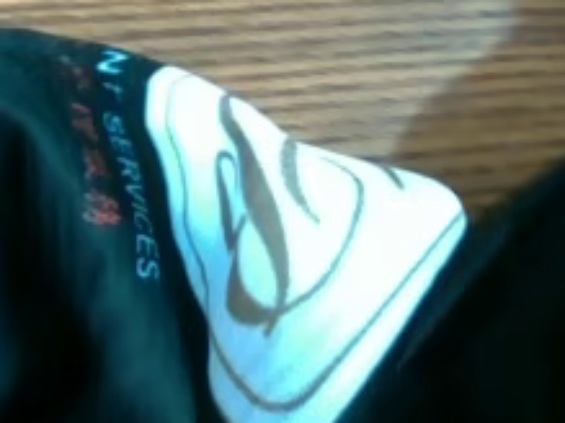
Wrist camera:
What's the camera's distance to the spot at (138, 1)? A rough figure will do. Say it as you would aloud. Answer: One hundred fourteen millimetres
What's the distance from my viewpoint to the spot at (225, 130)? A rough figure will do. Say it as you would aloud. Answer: Ninety-three millimetres
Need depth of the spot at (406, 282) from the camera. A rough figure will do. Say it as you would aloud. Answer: Ninety-one millimetres
